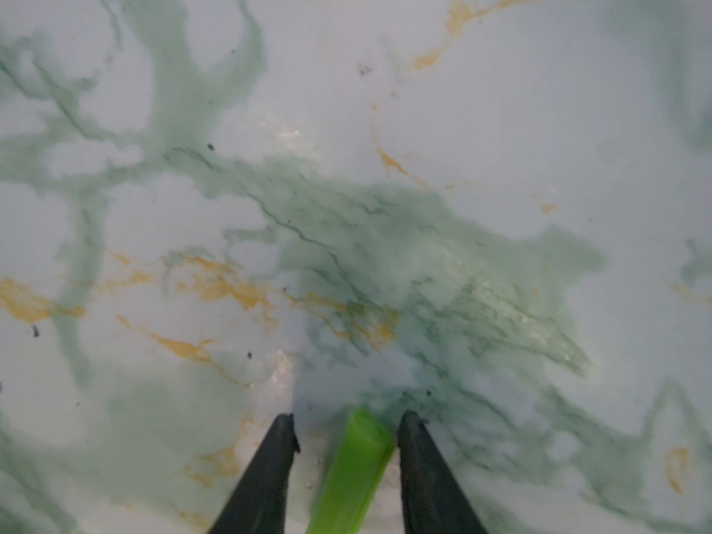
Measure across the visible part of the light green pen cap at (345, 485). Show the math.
Actual size ≈ 1.4 cm
Opposite edges: (326, 478), (372, 496)
Size in the image = √((372 − 326)² + (496 − 478)²) = 49 px
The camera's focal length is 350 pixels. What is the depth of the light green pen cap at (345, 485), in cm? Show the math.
Depth = focal length × actual size ÷ size in the image = 350 × 1.4 ÷ 49 = 10.0 cm
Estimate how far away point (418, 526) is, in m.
0.075
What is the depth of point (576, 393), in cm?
9.1
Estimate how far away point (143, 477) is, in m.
0.110
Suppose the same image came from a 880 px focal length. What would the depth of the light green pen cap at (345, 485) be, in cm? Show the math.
Depth = focal length × actual size ÷ size in the image = 880 × 1.4 ÷ 49 = 25.1 cm
